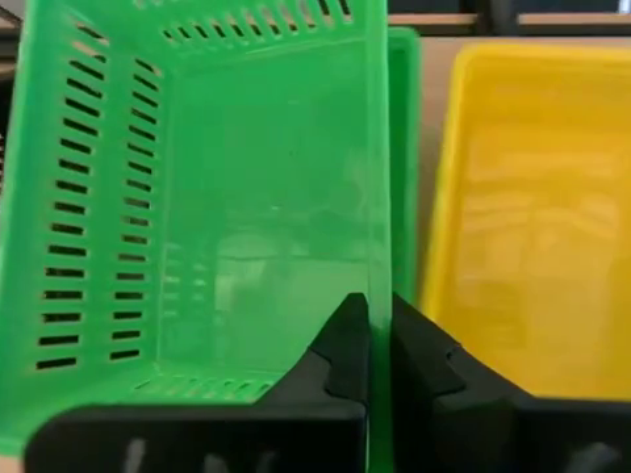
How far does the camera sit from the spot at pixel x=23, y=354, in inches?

Estimated at 5.4 in.

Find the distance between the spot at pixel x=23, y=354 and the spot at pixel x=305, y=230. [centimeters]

~10.5 cm

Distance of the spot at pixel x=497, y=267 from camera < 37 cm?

Yes.

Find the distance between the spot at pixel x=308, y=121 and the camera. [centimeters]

Its depth is about 18.1 cm.

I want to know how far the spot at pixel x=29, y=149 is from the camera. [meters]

About 0.143 m from the camera.

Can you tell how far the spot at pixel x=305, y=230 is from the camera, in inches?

About 6.9 in.

